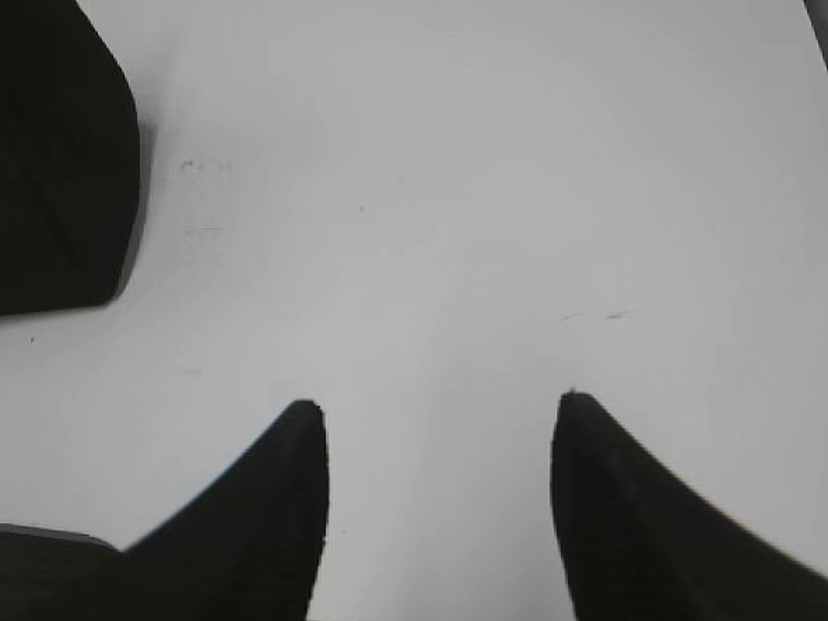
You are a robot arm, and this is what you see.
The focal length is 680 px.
Prompt: In gripper-forward terms, how far away is the bag at pixel (56, 155) from the tips?
(a) 11 centimetres
(b) 22 centimetres
(c) 45 centimetres
Response: (b) 22 centimetres

Prompt: Is the bag at pixel (56, 155) leftwards compared to the claw?
(a) Yes
(b) No
Response: (a) Yes

